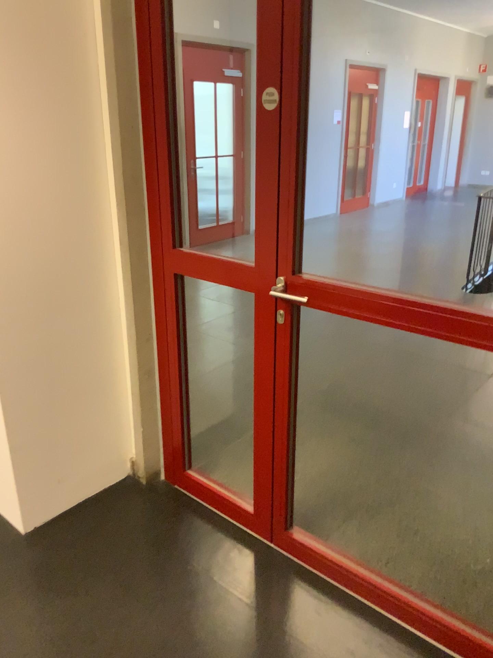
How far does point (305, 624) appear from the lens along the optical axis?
5.80 ft

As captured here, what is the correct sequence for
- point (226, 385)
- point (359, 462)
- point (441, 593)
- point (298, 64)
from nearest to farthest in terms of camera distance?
point (298, 64)
point (441, 593)
point (359, 462)
point (226, 385)

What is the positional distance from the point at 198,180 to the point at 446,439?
1.82 meters

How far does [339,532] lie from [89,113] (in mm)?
1871

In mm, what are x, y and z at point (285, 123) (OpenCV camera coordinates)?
(114, -570, 1559)

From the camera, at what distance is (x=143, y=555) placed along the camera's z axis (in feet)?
6.70

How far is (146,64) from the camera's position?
1.89 metres

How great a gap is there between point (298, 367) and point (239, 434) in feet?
3.15

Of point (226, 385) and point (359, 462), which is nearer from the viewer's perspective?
point (359, 462)

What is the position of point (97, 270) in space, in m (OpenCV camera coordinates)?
(-0.59, -0.21, 2.16)

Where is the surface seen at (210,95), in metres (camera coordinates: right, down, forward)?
(-0.15, -1.00, 2.38)

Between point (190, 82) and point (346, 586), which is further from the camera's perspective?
point (190, 82)

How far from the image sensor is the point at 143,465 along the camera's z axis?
8.09 ft

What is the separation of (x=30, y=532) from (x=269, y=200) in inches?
62.9

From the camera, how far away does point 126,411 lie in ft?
7.82

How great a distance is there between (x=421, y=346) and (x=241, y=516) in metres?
2.30

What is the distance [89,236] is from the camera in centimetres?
209

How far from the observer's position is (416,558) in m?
2.06

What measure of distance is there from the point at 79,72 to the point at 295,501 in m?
1.89

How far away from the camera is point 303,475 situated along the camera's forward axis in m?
2.56

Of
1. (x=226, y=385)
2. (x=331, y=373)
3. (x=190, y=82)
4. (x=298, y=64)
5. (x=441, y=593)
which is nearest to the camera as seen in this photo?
(x=298, y=64)

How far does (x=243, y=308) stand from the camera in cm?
290

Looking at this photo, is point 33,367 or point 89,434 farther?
point 89,434
